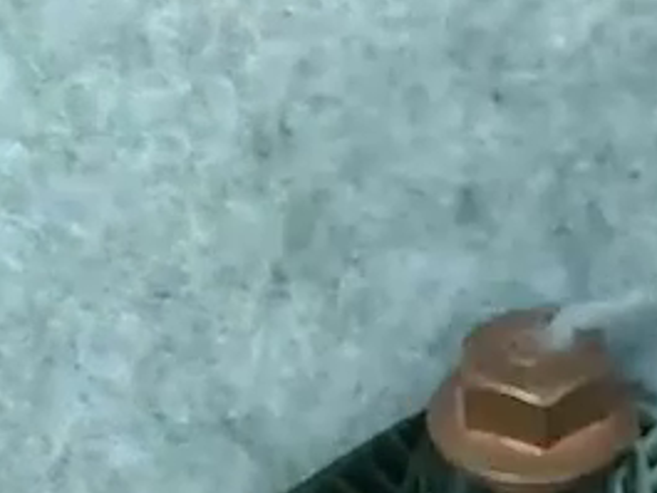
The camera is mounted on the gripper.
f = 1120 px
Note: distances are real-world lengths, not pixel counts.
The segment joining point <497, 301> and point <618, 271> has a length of 0.5 in.
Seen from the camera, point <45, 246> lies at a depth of 4.7 in.
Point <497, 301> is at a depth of 4.4 in.
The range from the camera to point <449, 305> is 4.5 in.
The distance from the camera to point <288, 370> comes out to 4.8 in.
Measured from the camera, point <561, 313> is 4.4 in away.
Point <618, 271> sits 4.3 in from the camera.
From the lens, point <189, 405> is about 4.9 in away.
